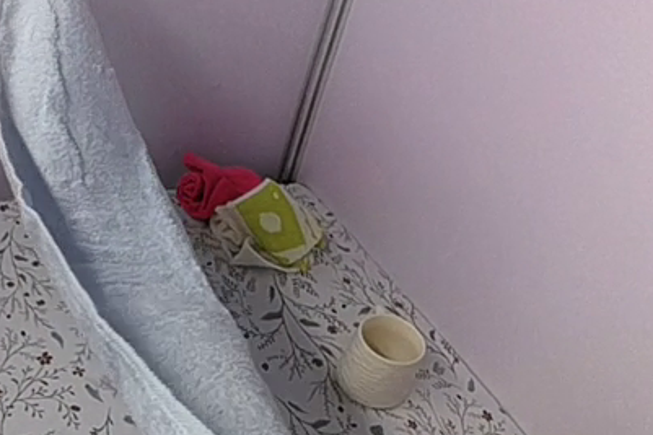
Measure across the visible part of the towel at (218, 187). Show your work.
True size ≈ 9.1 cm
Edge pixels: (210, 219), (224, 167)
Apparent size = √((224 - 210)² + (219 - 167)²) = 54 px
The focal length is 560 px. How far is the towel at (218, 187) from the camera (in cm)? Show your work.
Distance = focal length · true size / apparent size = 560 · 9.1 / 54 = 94.4 cm
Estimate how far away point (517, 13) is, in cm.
66.7
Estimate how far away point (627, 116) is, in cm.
56.0
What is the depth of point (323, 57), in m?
1.006
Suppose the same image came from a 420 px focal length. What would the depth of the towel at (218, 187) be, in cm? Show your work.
Distance = focal length · true size / apparent size = 420 · 9.1 / 54 = 70.8 cm
